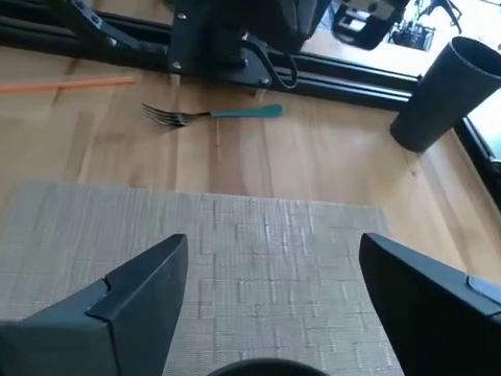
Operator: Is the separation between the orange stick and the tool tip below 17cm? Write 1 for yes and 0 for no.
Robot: 0
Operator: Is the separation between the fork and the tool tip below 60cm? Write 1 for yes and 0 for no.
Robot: 1
